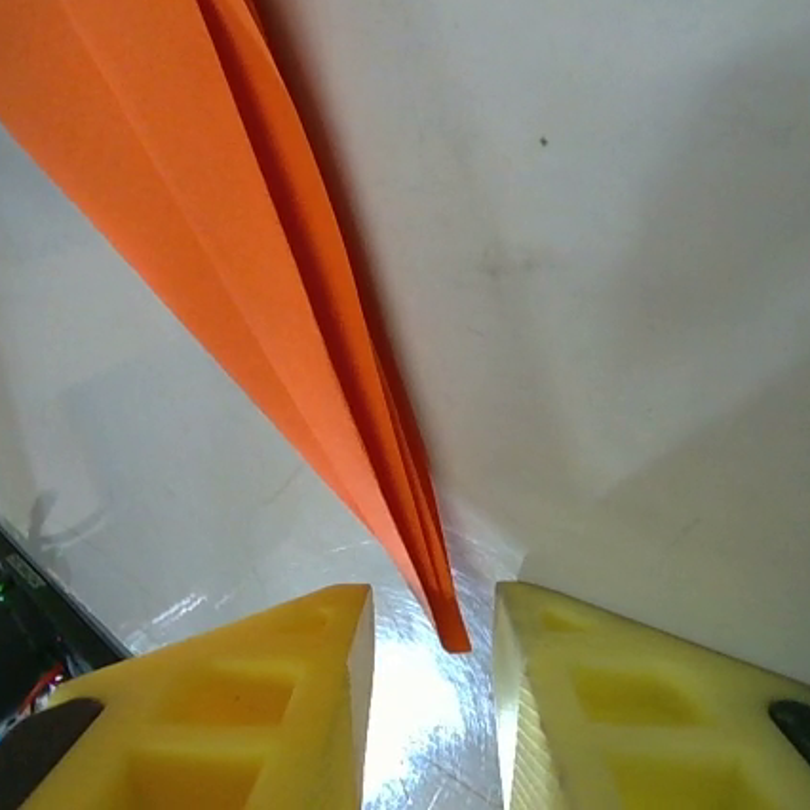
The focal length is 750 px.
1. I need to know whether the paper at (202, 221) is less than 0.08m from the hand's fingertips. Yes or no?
yes
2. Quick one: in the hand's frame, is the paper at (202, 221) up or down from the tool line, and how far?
up 0.044m
